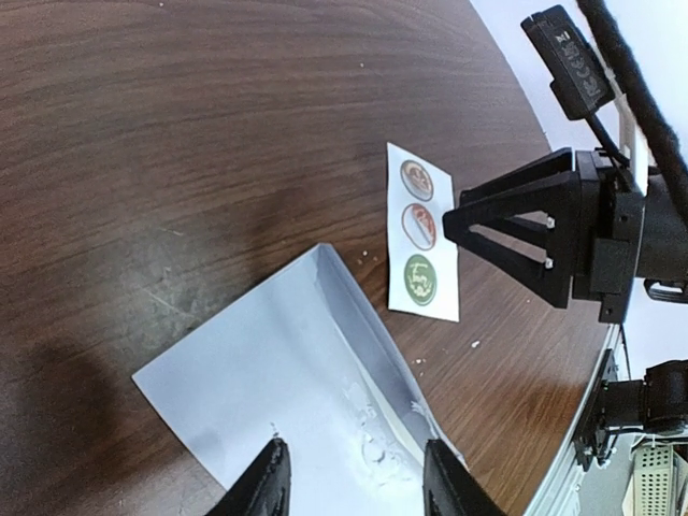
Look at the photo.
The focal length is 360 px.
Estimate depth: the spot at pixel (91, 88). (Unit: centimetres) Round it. approximately 13 centimetres
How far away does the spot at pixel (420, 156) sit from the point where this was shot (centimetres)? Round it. approximately 26 centimetres
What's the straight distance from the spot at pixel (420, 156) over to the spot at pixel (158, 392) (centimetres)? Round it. approximately 23 centimetres
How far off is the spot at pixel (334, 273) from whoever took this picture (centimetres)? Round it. approximately 18 centimetres
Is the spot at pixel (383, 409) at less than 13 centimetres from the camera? no
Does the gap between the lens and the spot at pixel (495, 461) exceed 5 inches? yes
